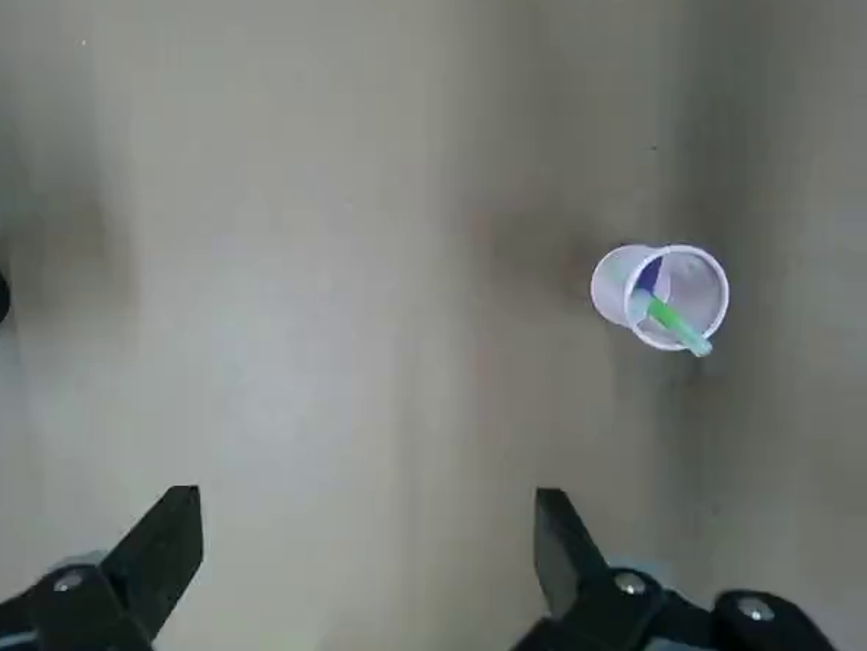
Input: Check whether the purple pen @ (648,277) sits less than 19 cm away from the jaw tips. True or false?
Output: False
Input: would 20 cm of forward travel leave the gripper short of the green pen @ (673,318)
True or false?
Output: True
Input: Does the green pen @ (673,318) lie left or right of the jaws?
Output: Right
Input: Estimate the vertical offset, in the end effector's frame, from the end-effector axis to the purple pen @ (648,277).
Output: 3.6 cm up
